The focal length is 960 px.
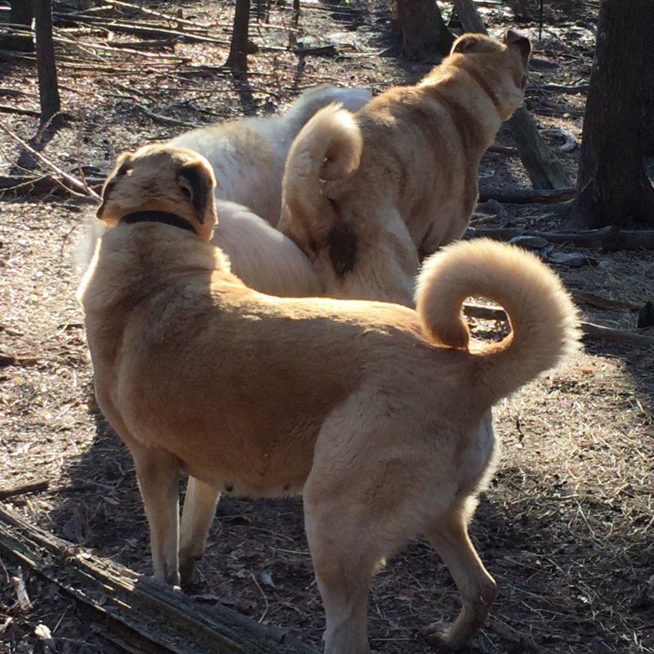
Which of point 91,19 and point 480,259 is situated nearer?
point 480,259

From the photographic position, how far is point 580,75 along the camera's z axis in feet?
51.9

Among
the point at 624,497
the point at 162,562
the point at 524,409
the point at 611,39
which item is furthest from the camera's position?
the point at 611,39

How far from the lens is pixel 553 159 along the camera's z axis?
10.2m

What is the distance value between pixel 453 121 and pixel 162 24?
10.6 metres

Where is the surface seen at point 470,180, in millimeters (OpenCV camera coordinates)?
(907, -927, 6094)

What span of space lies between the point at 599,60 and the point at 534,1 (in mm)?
12124

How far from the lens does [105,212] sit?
387 cm

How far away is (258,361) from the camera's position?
3250 mm

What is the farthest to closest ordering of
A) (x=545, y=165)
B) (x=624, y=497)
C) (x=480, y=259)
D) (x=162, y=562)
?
(x=545, y=165), (x=624, y=497), (x=162, y=562), (x=480, y=259)

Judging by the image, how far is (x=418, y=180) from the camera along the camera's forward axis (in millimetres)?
5605

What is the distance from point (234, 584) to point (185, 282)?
135 centimetres

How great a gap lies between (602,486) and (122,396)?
257 centimetres

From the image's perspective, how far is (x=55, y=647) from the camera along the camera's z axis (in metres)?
3.51

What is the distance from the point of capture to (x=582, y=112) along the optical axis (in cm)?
1355

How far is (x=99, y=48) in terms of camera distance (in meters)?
13.1

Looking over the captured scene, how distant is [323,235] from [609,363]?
2198 millimetres

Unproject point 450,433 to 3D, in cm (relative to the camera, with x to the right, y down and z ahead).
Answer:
(40, 34, 310)

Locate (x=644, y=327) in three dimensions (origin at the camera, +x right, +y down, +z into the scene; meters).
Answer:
(2.21, 0.00, 6.70)

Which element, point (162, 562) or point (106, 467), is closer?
point (162, 562)

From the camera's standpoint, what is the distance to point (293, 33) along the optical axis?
16344 mm

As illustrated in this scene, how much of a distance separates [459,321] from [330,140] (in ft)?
6.30

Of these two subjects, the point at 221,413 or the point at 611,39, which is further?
the point at 611,39
